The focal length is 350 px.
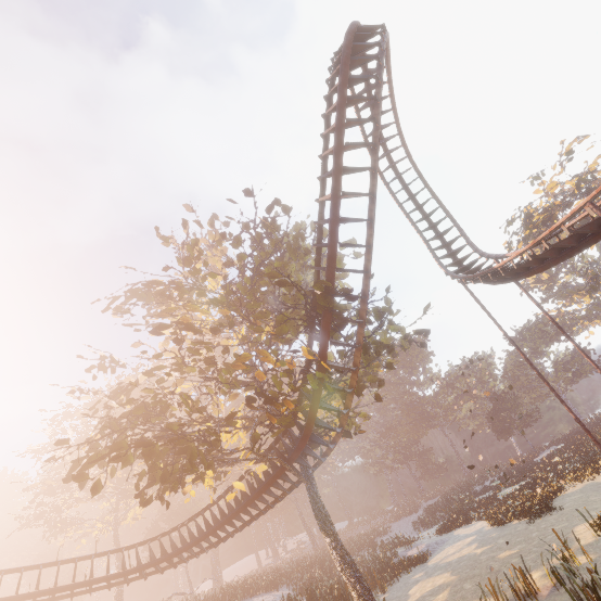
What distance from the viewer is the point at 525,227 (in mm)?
37046

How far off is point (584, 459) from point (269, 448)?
2763 cm

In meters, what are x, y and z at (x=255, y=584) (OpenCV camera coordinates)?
(-4.09, 26.01, 31.81)

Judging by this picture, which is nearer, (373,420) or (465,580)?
(465,580)

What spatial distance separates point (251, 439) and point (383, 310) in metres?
7.29

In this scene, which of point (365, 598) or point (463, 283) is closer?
point (365, 598)

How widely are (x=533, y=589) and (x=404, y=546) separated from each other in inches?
931

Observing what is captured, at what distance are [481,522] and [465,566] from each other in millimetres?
9980

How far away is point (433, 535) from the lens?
29830 millimetres

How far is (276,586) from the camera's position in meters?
34.2

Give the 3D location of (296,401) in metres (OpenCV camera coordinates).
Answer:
(-0.13, 4.01, 13.70)

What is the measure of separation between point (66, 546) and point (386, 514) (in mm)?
57639

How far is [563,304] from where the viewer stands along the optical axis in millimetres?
58140

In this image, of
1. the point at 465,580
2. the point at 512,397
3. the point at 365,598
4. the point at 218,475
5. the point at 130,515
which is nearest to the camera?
the point at 365,598

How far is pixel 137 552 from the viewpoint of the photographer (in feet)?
74.5

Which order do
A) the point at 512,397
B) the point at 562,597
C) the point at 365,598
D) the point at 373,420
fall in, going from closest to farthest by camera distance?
the point at 562,597 → the point at 365,598 → the point at 512,397 → the point at 373,420

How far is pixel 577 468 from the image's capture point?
25135 millimetres

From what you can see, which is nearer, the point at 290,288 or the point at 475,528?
the point at 290,288

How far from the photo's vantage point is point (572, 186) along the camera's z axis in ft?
123

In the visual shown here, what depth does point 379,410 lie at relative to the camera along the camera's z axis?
248 feet

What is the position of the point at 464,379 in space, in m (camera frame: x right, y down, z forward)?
(28.85, 13.79, 59.73)

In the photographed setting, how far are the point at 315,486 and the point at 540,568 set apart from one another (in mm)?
9339

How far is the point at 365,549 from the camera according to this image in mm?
41706
